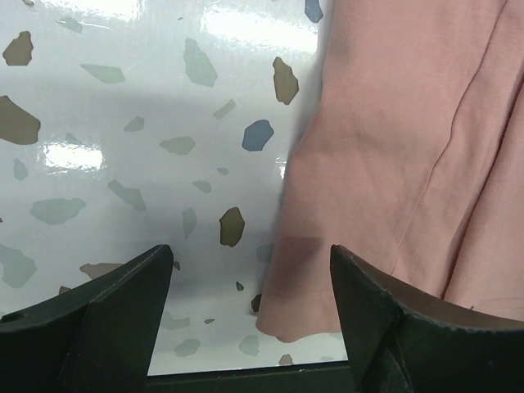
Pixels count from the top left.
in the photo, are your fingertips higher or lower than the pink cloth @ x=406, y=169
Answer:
Lower.
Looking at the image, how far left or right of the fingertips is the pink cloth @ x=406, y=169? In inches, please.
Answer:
3.2 in to the right.
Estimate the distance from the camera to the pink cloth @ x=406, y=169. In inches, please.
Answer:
6.6 in.
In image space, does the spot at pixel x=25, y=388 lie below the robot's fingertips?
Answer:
Yes.
